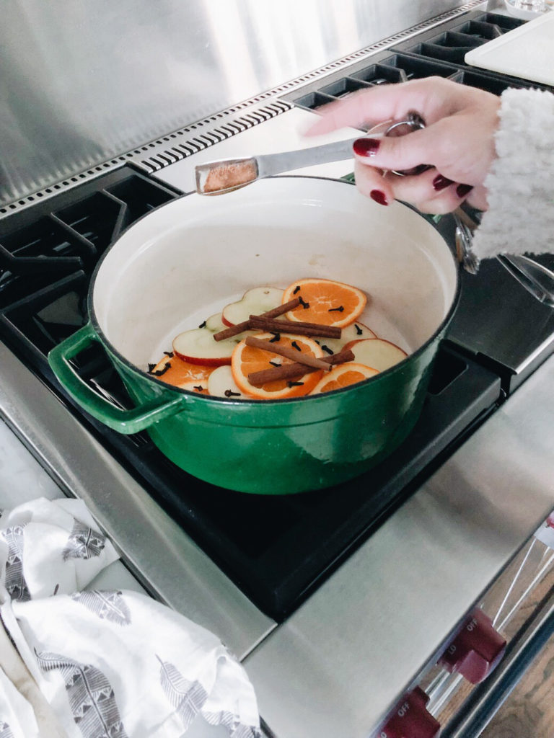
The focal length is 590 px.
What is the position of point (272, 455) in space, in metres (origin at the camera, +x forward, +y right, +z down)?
(0.46, 0.00, 0.07)

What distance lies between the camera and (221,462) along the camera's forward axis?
477 millimetres

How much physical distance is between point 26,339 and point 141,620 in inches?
14.1

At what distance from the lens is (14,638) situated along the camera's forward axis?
0.42m

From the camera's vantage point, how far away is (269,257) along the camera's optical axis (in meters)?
0.73

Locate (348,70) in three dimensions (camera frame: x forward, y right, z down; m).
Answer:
(1.08, 0.13, -0.54)

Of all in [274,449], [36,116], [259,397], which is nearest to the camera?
[274,449]

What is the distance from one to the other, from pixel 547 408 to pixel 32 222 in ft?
2.23

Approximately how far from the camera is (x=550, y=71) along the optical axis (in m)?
0.94

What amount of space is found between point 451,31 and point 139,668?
4.00ft

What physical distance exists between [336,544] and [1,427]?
14.4 inches

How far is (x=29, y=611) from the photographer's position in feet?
1.39

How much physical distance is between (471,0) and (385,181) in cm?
100

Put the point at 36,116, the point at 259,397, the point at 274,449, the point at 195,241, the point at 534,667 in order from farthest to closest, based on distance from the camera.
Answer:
1. the point at 534,667
2. the point at 36,116
3. the point at 195,241
4. the point at 259,397
5. the point at 274,449

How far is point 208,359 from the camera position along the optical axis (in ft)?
2.09

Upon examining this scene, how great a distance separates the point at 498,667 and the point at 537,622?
0.07 metres

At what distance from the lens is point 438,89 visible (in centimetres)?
61

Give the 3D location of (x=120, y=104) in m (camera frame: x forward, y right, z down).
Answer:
(0.89, -0.23, -0.40)

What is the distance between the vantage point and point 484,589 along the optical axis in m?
0.46

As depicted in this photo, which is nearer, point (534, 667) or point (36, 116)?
point (36, 116)

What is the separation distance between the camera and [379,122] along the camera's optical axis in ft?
2.23

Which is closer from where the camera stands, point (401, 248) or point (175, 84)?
point (401, 248)
